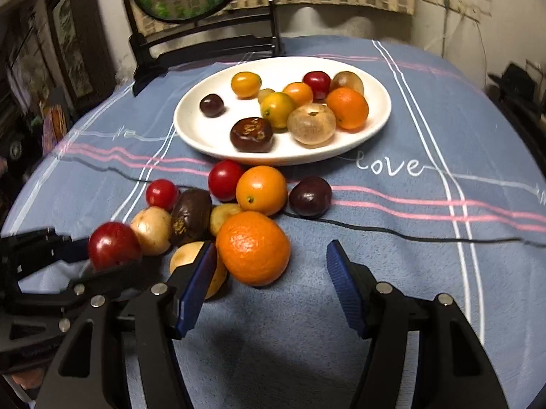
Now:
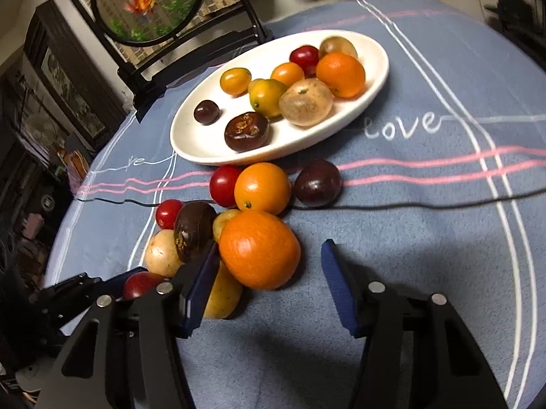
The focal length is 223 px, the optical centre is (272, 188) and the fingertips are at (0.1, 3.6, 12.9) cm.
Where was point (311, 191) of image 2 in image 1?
[306, 202]
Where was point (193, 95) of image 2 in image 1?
[201, 86]
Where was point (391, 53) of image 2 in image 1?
[394, 101]
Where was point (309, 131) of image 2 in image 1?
[312, 150]
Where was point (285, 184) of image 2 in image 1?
[285, 191]
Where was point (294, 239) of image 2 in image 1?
[287, 242]
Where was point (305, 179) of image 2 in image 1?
[302, 190]
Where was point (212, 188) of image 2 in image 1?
[211, 179]
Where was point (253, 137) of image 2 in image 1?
[259, 141]
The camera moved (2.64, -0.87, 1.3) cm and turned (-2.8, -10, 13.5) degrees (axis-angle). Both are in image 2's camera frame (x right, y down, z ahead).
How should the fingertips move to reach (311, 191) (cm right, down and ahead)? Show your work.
Same point in image 1: (306, 202)
Lens distortion: small
Without the rotation = (306, 202) rotated by (2.8, 10, -13.5) degrees = (348, 178)
Shift in x = 348 − 311 = 37 px
Pixels from centre = 348 − 272 = 76 px
Depth = (focal length × move right − pixels from centre × move ahead) / shift = (223 × 2.64 − 76 × 1.3) / 37 = (588.72 − 98.8) / 37 = 489.92 / 37 = 13.2 cm
Right of the camera = (x − centre x) × depth / focal length = (311 − 272) × 13.2 / 223 = 2.3 cm
Down from the camera = (y − centre y) × depth / focal length = (191 − 188) × 13.2 / 223 = 0.2 cm
From the fingertips = (right, down, depth) − fingertips = (2.3, 0.2, 13.2) − (0.1, 3.6, 12.9) = (2.2, -3.4, 0.3) cm
Would closing now pinch that exact spot? no
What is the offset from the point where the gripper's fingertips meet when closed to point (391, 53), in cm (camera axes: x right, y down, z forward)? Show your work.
Same point in image 1: (394, 101)
Lens distortion: too large to triangulate
Depth ≈ 19.7 cm
Right of the camera ≈ 14.0 cm
Down from the camera ≈ -15.7 cm
From the fingertips = (right, down, depth) − fingertips = (14.0, -15.7, 19.7) − (0.1, 3.6, 12.9) = (13.9, -19.3, 6.8) cm
Would closing now pinch that exact spot? no
